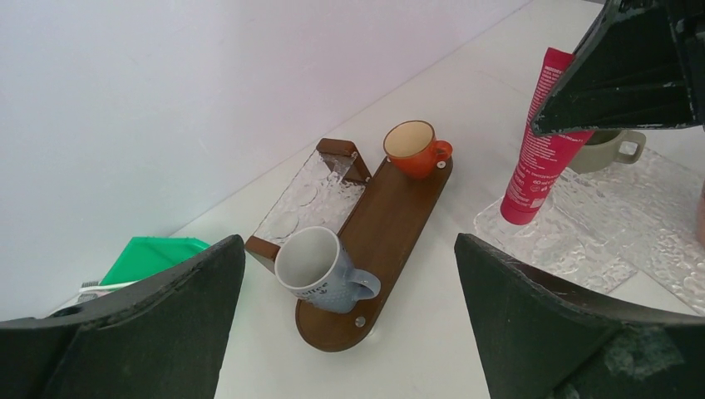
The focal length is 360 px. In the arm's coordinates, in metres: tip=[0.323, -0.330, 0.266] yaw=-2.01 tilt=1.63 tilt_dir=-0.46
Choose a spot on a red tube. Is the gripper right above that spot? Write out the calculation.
Red tube: at (547, 154)
Going straight down, the gripper lands at: (452, 396)
Offset right in the image ≈ 0.110 m
Offset up in the image ≈ 0.093 m
Image right, in the arm's axes = (cos(yaw), sin(yaw)) = (cos(-2.01), sin(-2.01)) = (-0.425, -0.905)
Image up, in the arm's axes = (-sin(yaw), cos(yaw)) = (0.905, -0.425)
Move = offset right × image right + offset up × image up = 0.110 × (-0.425, -0.905) + 0.093 × (0.905, -0.425) = (0.037, -0.139) m
New position = tip + move = (0.323, -0.330) + (0.037, -0.139) = (0.360, -0.469) m
Distance to move = √(0.037² + (-0.139)²) = 0.144 m
Lined up (within 0.02 m)? 0.144 ≥ 0.02, so no
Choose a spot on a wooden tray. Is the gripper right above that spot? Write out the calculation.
Wooden tray: at (380, 232)
Going straight down, the gripper lands at: (452, 396)
Offset right in the image ≈ -0.051 m
Offset up in the image ≈ 0.184 m
Image right, in the arm's axes = (cos(yaw), sin(yaw)) = (cos(-2.01), sin(-2.01)) = (-0.425, -0.905)
Image up, in the arm's axes = (-sin(yaw), cos(yaw)) = (0.905, -0.425)
Move = offset right × image right + offset up × image up = -0.051 × (-0.425, -0.905) + 0.184 × (0.905, -0.425) = (0.188, -0.032) m
New position = tip + move = (0.323, -0.330) + (0.188, -0.032) = (0.511, -0.362) m
Distance to move = √(0.188² + (-0.032)²) = 0.191 m
Lined up (within 0.02 m)? 0.191 ≥ 0.02, so no
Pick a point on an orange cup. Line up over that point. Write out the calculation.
Orange cup: at (415, 150)
Going straight down, the gripper lands at: (452, 396)
Offset right in the image ≈ 0.015 m, ignoring height (the point only appears left of the landing spot because of the viewpoint)
Offset up in the image ≈ 0.256 m
Image right, in the arm's axes = (cos(yaw), sin(yaw)) = (cos(-2.01), sin(-2.01)) = (-0.425, -0.905)
Image up, in the arm's axes = (-sin(yaw), cos(yaw)) = (0.905, -0.425)
Move = offset right × image right + offset up × image up = 0.015 × (-0.425, -0.905) + 0.256 × (0.905, -0.425) = (0.225, -0.122) m
New position = tip + move = (0.323, -0.330) + (0.225, -0.122) = (0.548, -0.452) m
Distance to move = √(0.225² + (-0.122)²) = 0.256 m
Already lined up (within 0.02 m)? 0.256 ≥ 0.02, so no
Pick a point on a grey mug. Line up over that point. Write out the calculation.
Grey mug: at (302, 266)
Going straight down, the gripper lands at: (452, 396)
Offset right in the image ≈ -0.118 m
Offset up in the image ≈ 0.112 m
Image right, in the arm's axes = (cos(yaw), sin(yaw)) = (cos(-2.01), sin(-2.01)) = (-0.425, -0.905)
Image up, in the arm's axes = (-sin(yaw), cos(yaw)) = (0.905, -0.425)
Move = offset right × image right + offset up × image up = -0.118 × (-0.425, -0.905) + 0.112 × (0.905, -0.425) = (0.152, 0.059) m
New position = tip + move = (0.323, -0.330) + (0.152, 0.059) = (0.475, -0.271) m
Distance to move = √(0.152² + 0.059²) = 0.163 m
Already lined up (within 0.02 m)? 0.163 ≥ 0.02, so no
